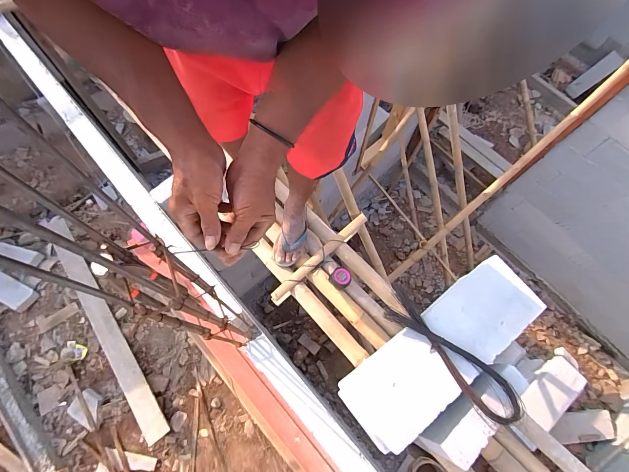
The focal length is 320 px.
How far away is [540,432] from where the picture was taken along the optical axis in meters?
1.115

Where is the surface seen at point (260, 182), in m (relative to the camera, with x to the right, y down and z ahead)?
(-0.070, -0.069, 0.422)

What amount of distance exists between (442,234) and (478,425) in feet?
5.637

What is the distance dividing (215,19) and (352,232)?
1.010 m

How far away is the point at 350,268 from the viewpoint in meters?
1.231

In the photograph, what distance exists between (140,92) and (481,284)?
994 mm

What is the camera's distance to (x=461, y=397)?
0.875 m

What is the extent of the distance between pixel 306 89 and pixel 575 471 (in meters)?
1.402

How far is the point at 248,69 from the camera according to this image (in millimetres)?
655

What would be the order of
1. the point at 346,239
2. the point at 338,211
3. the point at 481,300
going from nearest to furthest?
the point at 481,300 < the point at 346,239 < the point at 338,211

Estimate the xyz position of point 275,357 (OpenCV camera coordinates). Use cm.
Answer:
(-13.4, 42.0, 113.3)

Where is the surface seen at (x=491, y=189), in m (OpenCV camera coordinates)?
(1.211, -0.316, 2.200)

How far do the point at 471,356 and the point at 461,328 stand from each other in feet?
0.253

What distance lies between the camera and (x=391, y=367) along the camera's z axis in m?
0.915

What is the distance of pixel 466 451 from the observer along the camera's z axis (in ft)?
2.743

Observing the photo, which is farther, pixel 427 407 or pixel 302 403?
pixel 302 403

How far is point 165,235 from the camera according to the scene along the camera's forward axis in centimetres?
134.9

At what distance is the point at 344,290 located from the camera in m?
1.194

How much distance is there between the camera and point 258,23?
1.050 ft

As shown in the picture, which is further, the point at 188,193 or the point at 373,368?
the point at 373,368

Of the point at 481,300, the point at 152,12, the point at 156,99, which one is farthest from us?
the point at 481,300

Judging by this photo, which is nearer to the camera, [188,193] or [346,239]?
[188,193]

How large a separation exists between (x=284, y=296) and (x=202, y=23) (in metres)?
0.947
